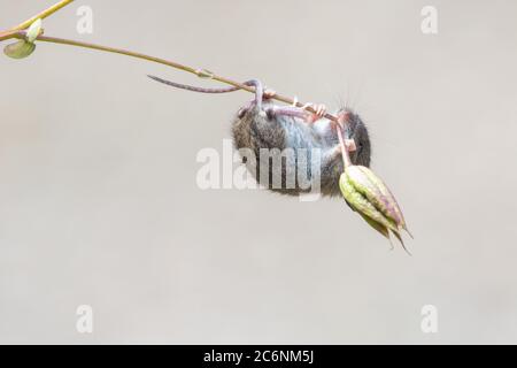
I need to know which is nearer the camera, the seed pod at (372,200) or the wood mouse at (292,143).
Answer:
the seed pod
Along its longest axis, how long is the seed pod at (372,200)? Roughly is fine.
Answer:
~4 cm
